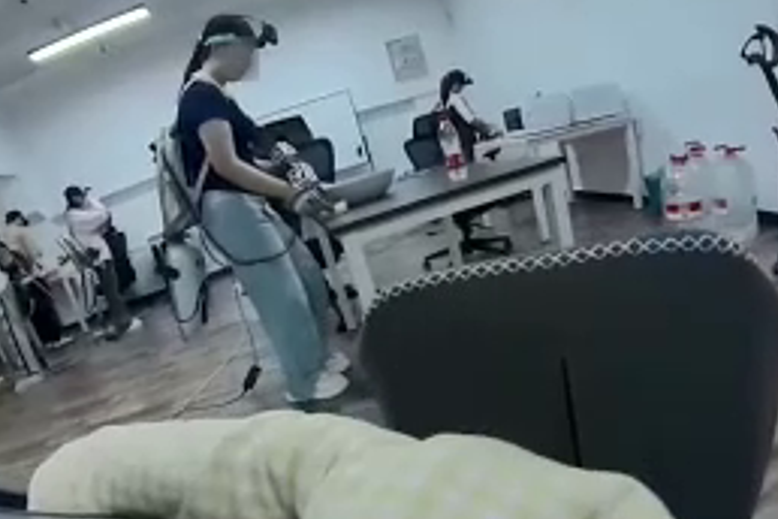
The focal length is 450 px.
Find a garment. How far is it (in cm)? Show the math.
Position in the image: (281, 282)
Edges: (232, 190), (322, 367)
Size in the image = sqrt((322 - 232)^2 + (367 - 190)^2) = 199 px
Real size ≈ 77.0 cm
Distance from the camera = focal length * real size / size in the image = 450 * 77.0 / 199 = 174.1 cm
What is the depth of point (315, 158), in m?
2.33
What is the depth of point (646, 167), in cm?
286.9
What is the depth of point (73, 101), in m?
4.38
